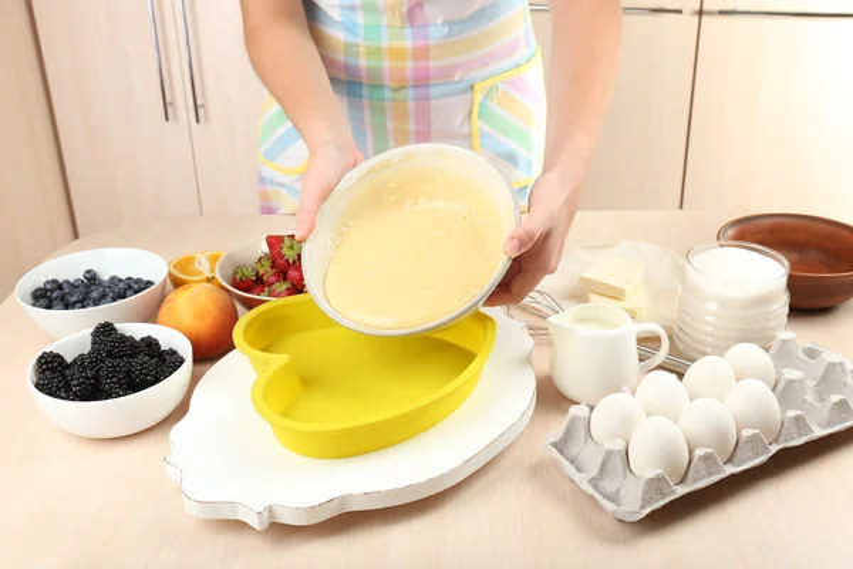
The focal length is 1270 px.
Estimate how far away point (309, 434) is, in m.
1.018
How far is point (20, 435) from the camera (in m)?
1.113
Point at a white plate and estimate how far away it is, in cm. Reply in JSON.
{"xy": [336, 487], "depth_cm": 100.9}
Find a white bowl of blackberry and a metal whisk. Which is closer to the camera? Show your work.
White bowl of blackberry: at (111, 379), depth: about 109.1 cm
Metal whisk: at (553, 307), depth: about 126.7 cm
Comparison: 109.1 < 126.7
Answer: white bowl of blackberry
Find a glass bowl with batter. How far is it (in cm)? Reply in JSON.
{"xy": [411, 241], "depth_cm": 111.2}
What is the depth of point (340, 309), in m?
1.085
